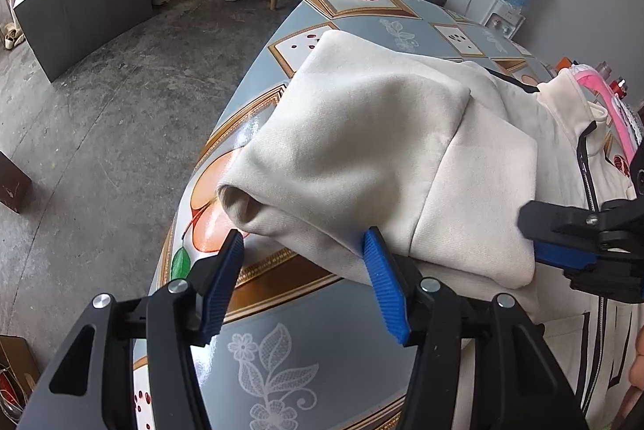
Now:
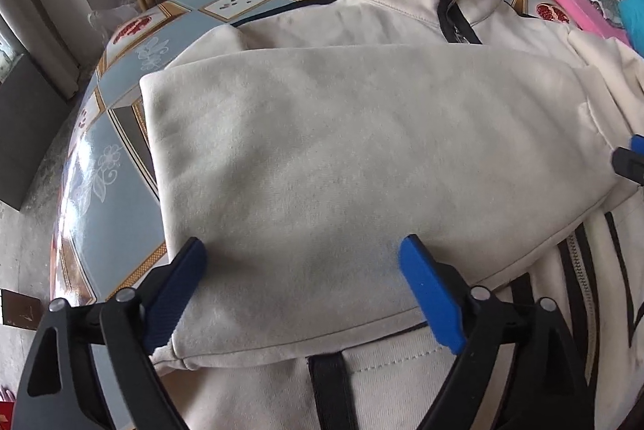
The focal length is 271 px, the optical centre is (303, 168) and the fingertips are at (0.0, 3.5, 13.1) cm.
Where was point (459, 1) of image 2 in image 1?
[587, 136]
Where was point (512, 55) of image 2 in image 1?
[601, 188]
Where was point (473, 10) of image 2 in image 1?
[591, 146]
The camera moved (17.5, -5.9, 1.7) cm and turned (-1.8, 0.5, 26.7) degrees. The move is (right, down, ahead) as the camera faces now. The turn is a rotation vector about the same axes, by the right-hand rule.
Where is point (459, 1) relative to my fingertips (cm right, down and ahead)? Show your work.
Same point in image 1: (587, 136)
Lens distortion: too large to triangulate
Depth ~ 19.0 cm
Right of the camera ~ 14.8 cm
Down from the camera ~ -15.8 cm
Offset = (right, down, depth) - fingertips = (14.8, -15.8, 19.0) - (0.0, 3.5, 13.1) = (14.8, -19.3, 5.9) cm
If I closed now, would that point be between the fingertips? no
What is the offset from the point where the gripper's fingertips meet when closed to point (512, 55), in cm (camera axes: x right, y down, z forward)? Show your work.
Same point in image 1: (601, 188)
Lens distortion: too large to triangulate
Depth ~ 16.4 cm
Right of the camera ~ 17.7 cm
Down from the camera ~ -9.6 cm
Offset = (right, down, depth) - fingertips = (17.7, -9.6, 16.4) - (0.0, 3.5, 13.1) = (17.7, -13.1, 3.3) cm
If I closed now, would that point be between the fingertips? no
